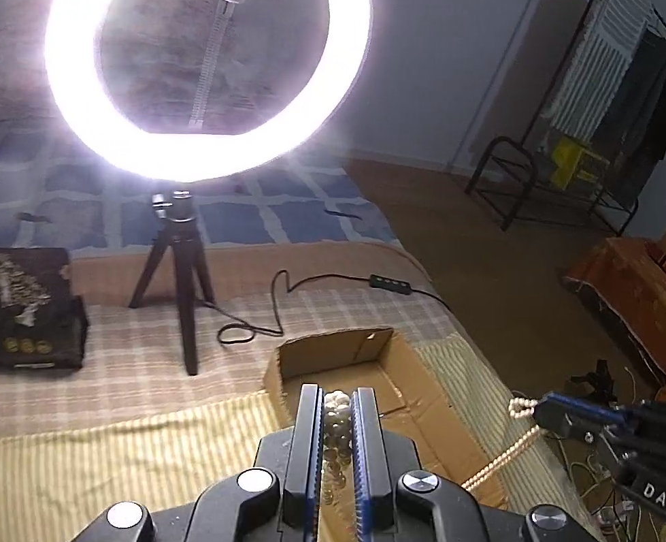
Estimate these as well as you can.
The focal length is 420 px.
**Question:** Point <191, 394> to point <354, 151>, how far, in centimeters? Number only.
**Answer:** 170.8

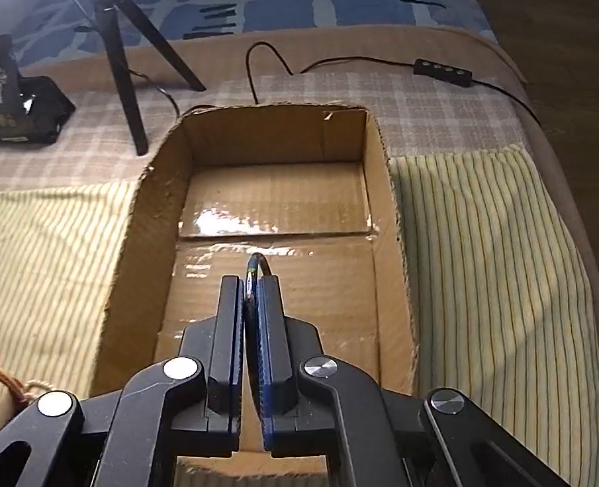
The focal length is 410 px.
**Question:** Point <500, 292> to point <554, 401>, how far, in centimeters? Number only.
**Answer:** 9.6

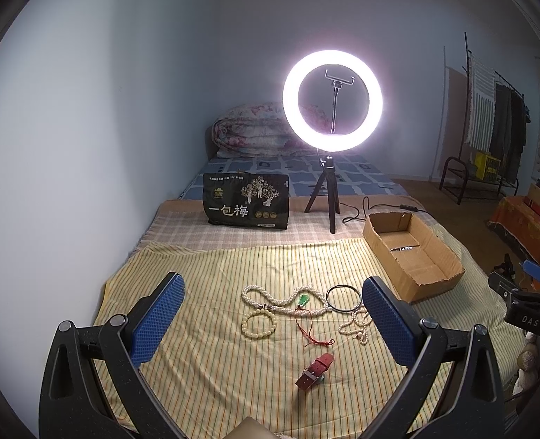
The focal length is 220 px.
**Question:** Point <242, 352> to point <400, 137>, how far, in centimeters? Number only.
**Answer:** 210.3

